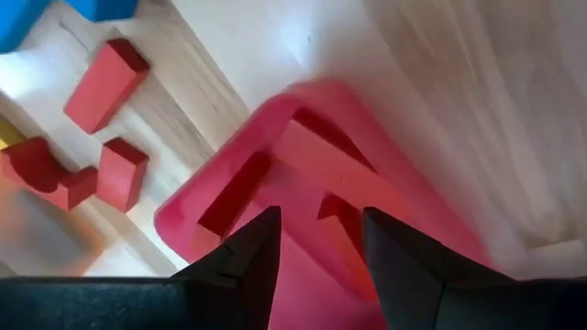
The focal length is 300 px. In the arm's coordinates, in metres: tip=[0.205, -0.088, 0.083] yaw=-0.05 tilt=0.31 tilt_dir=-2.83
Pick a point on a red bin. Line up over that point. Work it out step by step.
Red bin: at (303, 183)
Where the gripper would land: (349, 148)
Error right in the picture ≈ -0.030 m
Error up in the picture ≈ -0.034 m
Picture right, in the arm's axes = (cos(yaw), sin(yaw)) = (cos(-0.05), sin(-0.05)) = (0.999, -0.050)
Picture up, in the arm's axes = (-sin(yaw), cos(yaw)) = (0.050, 0.999)
Move = error right · picture right + error up · picture up = -0.030 · (0.999, -0.050) + (-0.034) · (0.050, 0.999) = (-0.032, -0.032) m
Goal = tip + move = (0.205, -0.088) + (-0.032, -0.032) = (0.173, -0.120) m
Length of the move = √((-0.032)² + (-0.032)²) = 0.045 m
Lined up before moving (within 0.02 m)? 0.045 ≥ 0.02, so no
